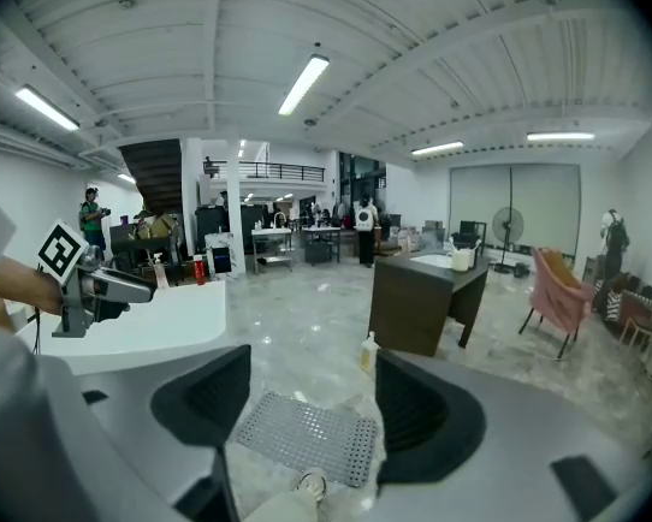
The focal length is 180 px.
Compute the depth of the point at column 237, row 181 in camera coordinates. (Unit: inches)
116 inches
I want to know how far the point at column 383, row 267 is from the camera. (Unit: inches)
40 inches
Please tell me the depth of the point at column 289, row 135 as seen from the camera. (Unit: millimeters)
3286 millimeters
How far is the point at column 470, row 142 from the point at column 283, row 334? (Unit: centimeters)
526 centimeters
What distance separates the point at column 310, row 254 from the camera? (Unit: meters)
4.14 meters
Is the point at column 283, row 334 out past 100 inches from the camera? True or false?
False
